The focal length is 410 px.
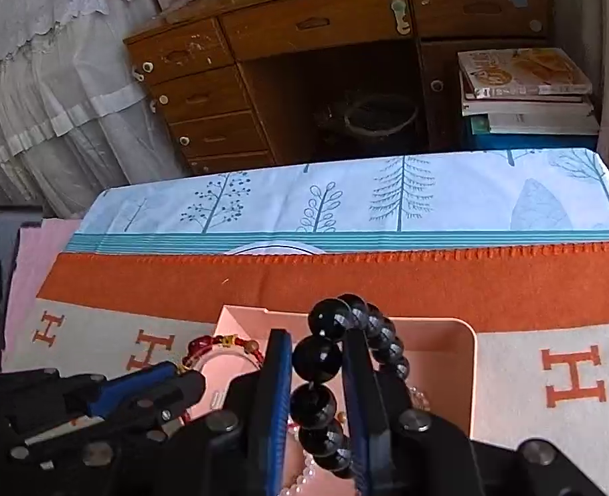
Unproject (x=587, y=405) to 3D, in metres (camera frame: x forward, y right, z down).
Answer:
(0.211, 0.188, 0.107)

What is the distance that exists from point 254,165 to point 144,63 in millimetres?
495

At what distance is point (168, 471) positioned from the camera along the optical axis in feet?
0.21

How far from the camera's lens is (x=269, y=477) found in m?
0.07

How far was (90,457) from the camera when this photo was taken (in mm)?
64

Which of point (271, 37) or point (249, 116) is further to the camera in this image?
point (249, 116)

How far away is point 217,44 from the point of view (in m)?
1.01

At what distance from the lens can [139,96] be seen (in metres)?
1.25

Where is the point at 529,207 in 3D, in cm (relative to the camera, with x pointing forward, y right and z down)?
(33.2, 20.5, -3.6)

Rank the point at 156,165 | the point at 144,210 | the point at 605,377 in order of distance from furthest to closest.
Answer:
the point at 156,165 → the point at 144,210 → the point at 605,377

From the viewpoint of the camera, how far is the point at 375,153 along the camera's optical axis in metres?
1.21

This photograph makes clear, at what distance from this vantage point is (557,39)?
745 mm

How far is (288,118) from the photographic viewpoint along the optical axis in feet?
4.31

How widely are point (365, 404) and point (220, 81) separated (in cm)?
117.6

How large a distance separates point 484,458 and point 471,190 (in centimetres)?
34.0

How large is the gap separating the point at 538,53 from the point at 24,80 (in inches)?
63.46

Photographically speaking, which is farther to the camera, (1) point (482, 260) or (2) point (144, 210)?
(2) point (144, 210)
